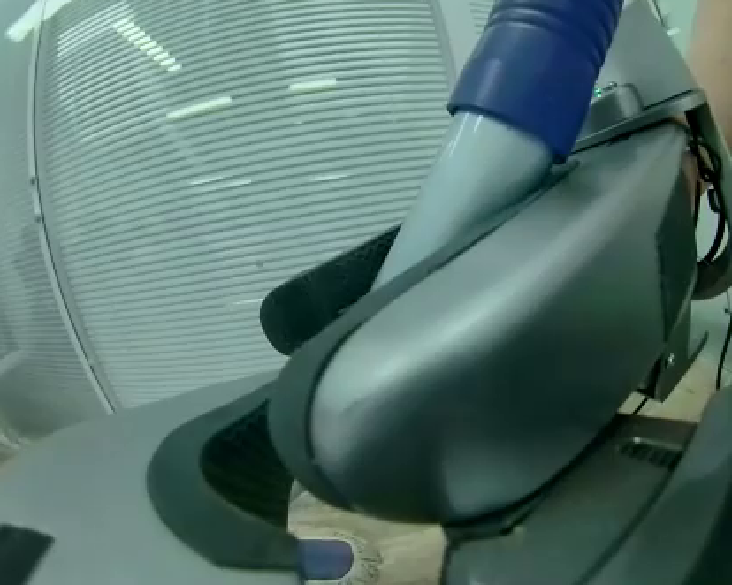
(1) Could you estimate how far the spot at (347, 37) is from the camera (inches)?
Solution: 17.2 in.
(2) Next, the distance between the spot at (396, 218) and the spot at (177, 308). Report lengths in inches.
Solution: 23.8 in.
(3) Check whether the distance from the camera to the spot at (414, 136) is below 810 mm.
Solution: Yes.
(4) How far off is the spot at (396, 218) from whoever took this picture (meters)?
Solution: 0.608 m.
